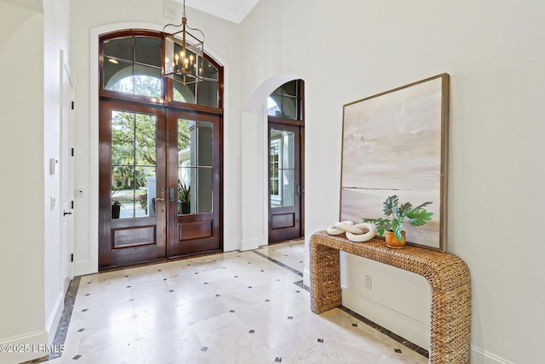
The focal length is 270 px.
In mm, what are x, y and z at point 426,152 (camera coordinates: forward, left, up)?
(2041, -1170, 221)

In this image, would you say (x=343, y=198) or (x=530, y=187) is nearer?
(x=530, y=187)

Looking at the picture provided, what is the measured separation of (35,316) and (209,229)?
9.11 feet

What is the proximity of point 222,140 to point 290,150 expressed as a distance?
4.94ft

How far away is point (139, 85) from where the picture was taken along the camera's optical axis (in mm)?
4114

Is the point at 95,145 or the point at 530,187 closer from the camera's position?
the point at 530,187

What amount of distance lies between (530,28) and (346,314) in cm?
257

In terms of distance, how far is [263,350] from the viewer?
6.81 feet

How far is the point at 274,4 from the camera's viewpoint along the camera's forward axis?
156 inches

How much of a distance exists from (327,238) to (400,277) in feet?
2.24

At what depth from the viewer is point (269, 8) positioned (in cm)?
409

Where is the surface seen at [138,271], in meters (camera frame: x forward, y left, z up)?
(3.81, 1.91, -1.26)

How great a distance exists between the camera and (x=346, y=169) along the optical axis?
274cm

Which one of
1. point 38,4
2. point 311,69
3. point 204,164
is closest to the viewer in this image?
point 38,4

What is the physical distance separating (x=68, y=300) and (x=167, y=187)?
189 centimetres

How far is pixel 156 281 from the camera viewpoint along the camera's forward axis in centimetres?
344

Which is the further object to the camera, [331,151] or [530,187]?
[331,151]

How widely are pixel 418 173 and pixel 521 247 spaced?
0.75 metres

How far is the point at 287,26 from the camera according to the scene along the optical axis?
12.1ft

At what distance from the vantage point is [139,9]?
4044 mm

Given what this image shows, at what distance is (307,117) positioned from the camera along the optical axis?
334cm

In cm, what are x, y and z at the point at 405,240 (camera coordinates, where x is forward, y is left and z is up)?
(206, -102, -45)

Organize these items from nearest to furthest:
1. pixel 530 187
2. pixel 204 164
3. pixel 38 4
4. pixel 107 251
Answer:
pixel 530 187, pixel 38 4, pixel 107 251, pixel 204 164
